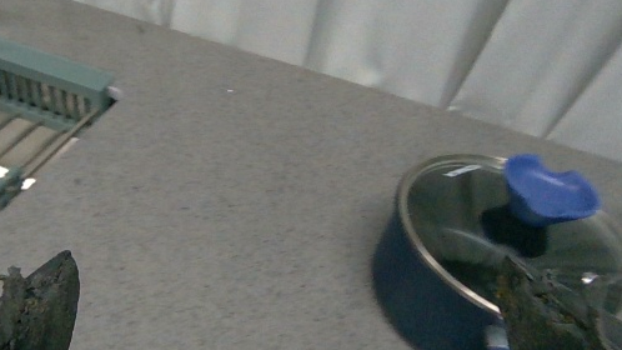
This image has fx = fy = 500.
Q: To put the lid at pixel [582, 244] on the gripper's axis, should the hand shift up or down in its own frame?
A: down
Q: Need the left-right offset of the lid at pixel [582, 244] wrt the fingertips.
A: right by 24 centimetres
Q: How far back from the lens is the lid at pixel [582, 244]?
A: around 36 centimetres
